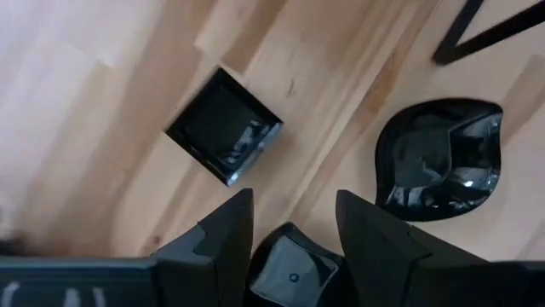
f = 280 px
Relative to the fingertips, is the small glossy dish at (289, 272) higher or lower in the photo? Lower.
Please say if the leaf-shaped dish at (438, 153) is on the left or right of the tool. right
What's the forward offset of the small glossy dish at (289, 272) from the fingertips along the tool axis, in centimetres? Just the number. 5.9
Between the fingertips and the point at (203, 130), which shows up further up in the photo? The point at (203, 130).
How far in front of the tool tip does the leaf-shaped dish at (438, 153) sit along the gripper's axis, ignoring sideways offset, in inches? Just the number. 3.8
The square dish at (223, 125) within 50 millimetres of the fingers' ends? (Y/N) N.
